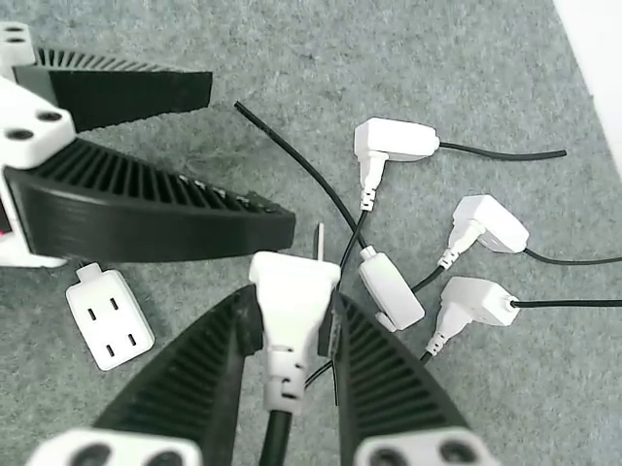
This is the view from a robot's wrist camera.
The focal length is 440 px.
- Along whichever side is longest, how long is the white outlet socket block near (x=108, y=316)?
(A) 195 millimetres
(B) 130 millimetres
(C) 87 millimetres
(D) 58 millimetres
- (D)
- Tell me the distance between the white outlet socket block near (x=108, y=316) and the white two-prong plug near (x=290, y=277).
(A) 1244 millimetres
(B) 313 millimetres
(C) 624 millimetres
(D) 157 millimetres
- (D)
